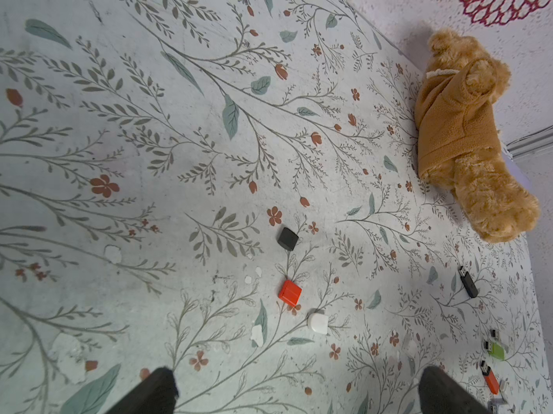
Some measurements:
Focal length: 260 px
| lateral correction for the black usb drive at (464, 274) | right |
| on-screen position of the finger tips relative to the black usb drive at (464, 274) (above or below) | below |
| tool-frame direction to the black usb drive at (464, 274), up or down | down |
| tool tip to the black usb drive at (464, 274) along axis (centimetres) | 29.9 |
